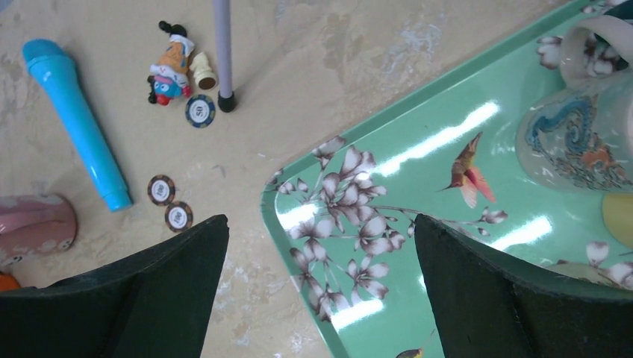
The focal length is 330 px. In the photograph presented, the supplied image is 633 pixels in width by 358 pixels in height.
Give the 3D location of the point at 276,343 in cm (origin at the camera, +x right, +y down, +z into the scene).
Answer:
(-5.4, 18.8, 37.9)

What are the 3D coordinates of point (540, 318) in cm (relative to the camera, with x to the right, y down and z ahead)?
(4.3, 2.7, 6.3)

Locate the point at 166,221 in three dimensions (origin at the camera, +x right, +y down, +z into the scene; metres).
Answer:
(-0.196, 0.047, 0.406)

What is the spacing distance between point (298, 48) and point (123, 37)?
0.238m

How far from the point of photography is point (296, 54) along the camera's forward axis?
35.2cm

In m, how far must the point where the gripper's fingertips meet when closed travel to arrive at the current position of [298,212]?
0.211

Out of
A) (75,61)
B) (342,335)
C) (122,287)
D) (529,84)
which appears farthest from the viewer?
(75,61)

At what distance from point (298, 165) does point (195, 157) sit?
13.9 cm

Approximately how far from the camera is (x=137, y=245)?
1.386 ft

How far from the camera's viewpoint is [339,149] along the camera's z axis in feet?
1.121

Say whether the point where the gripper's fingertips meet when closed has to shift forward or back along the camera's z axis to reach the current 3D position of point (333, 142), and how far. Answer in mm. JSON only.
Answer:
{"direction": "forward", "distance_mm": 182}

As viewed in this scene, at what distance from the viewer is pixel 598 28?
21.8 cm

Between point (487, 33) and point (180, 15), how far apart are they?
1.126 ft

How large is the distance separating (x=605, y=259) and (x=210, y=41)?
46.0cm

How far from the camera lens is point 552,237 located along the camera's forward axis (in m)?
0.295

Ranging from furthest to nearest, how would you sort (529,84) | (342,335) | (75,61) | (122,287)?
(75,61) > (342,335) > (529,84) > (122,287)

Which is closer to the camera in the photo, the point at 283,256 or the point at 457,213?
the point at 457,213

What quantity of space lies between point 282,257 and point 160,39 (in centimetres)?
30.4

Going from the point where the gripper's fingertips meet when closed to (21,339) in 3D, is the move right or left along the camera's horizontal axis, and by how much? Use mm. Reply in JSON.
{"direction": "left", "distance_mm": 47}

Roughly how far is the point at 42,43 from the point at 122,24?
9.6 cm

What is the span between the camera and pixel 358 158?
0.338 m

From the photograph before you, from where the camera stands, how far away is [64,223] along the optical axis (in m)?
0.422

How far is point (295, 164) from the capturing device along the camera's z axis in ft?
1.122

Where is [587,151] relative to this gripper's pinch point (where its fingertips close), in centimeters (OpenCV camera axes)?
(16.3, -4.5, 4.7)

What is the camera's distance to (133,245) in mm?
424

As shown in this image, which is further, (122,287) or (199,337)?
(199,337)

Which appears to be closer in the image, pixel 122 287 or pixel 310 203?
pixel 122 287
